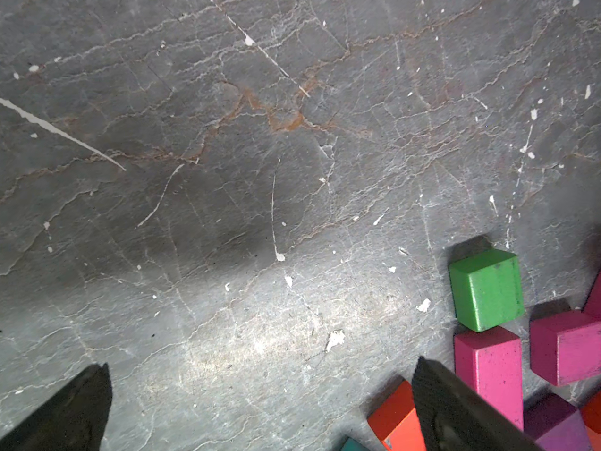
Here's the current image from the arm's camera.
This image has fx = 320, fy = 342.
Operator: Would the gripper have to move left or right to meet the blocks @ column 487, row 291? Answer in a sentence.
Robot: Compared with the jaws, the blocks @ column 487, row 291 are off to the right.
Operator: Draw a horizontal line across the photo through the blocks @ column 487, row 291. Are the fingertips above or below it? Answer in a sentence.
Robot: In the photo, the fingertips are below the blocks @ column 487, row 291.
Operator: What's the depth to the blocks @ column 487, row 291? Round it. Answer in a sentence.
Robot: From where the picture was taken, the blocks @ column 487, row 291 are about 0.16 m away.
